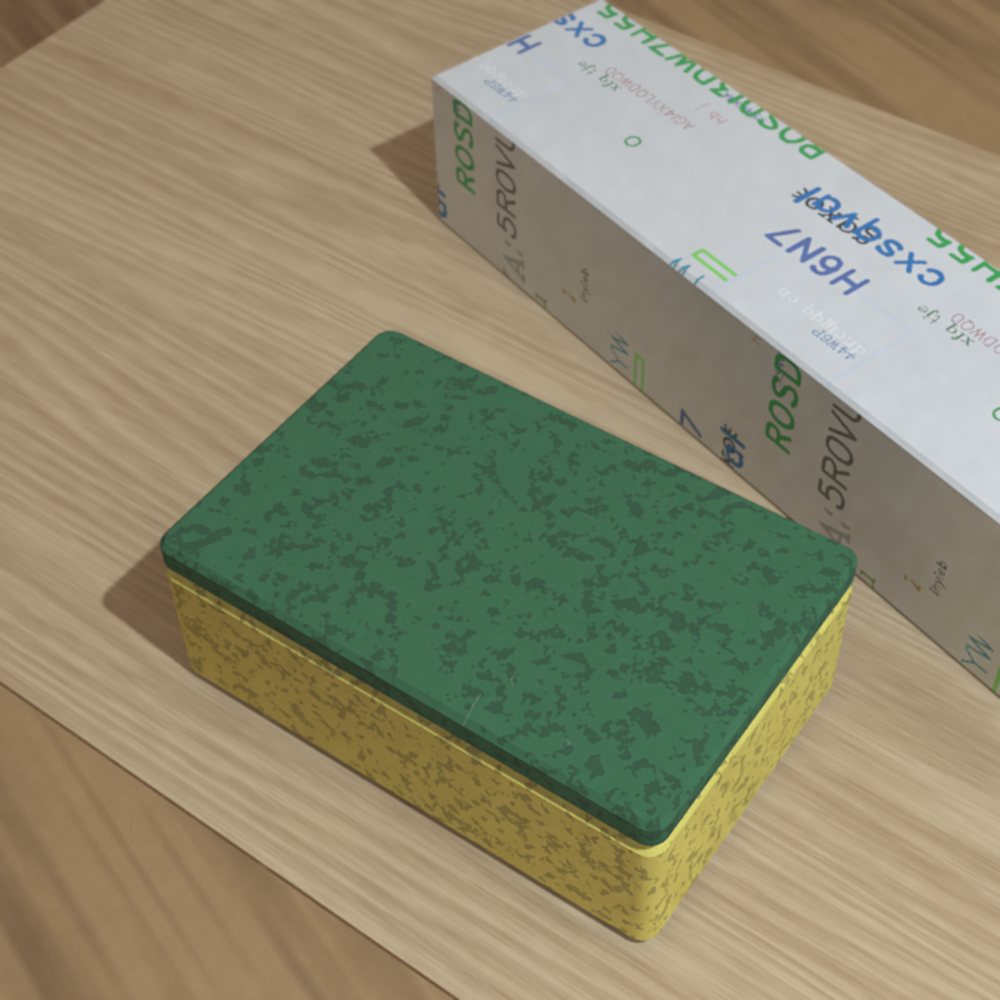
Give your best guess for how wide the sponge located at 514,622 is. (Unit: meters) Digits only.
0.069
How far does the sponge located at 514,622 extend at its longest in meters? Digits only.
0.100
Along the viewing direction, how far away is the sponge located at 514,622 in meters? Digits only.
0.267
